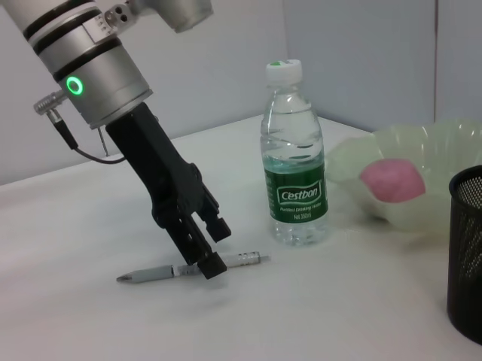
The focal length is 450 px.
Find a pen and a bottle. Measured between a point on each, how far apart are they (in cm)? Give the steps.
Pen: pixel (164, 272), depth: about 43.7 cm
Bottle: pixel (291, 138), depth: about 41.4 cm
Offset across the image: about 17.4 cm
Depth offset = 43.7 - 41.4 = 2.3 cm
Total distance = sqrt(offset across the image^2 + depth offset^2) = sqrt(17.4^2 + 2.3^2) = 17.6 cm
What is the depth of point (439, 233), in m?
0.439
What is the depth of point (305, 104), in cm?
41.7
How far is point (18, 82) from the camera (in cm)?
74.0
